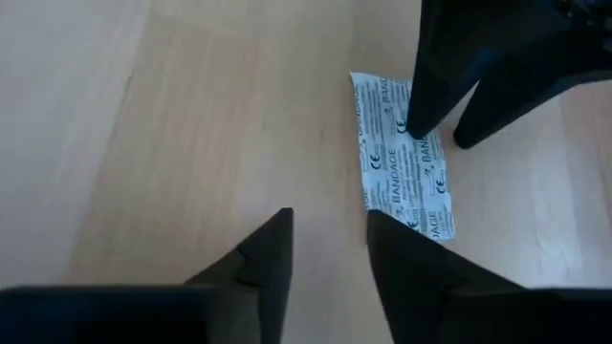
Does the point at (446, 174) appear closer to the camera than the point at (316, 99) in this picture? no
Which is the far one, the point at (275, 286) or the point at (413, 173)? point at (413, 173)
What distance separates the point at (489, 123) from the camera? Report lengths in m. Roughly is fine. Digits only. 0.16
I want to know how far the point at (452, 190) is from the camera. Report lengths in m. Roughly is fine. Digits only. 0.17
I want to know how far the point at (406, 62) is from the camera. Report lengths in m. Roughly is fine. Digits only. 0.18
